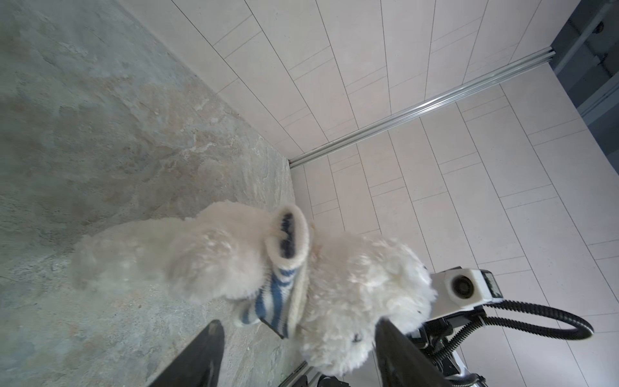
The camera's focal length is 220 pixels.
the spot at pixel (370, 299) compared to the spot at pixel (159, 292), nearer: spot at pixel (370, 299)
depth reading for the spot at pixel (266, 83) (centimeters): 64.3
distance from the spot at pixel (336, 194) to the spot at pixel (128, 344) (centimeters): 78.8
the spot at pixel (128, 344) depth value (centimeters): 27.6
